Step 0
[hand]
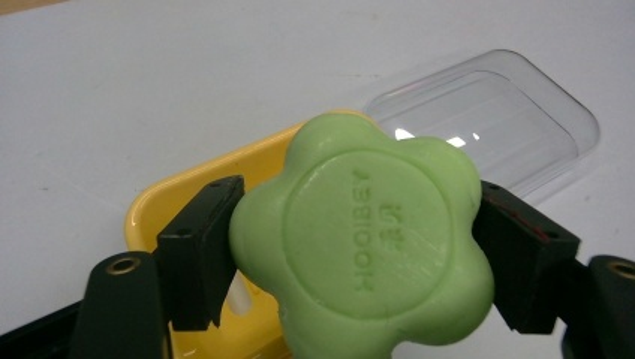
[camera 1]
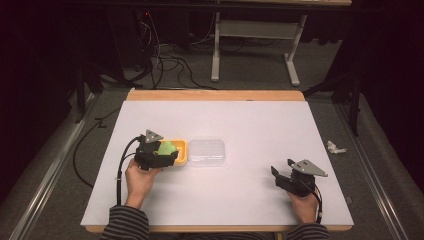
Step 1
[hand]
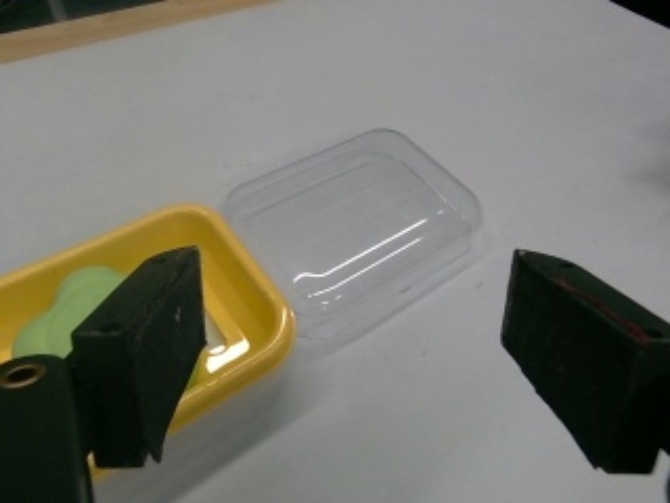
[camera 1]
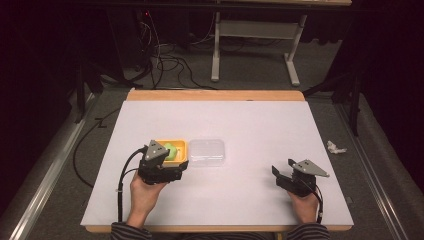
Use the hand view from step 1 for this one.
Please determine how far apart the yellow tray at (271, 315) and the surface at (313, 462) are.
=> That's roughly 9.2 centimetres.
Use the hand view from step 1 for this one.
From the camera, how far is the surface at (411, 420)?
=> It's roughly 29.3 centimetres from the lens.
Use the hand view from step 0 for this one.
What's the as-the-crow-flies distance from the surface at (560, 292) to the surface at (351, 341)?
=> The distance is about 4.8 centimetres.
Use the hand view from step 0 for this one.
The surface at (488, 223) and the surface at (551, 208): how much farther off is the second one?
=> by 20.6 centimetres
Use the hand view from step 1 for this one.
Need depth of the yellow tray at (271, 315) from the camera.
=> 28.5 centimetres from the camera.
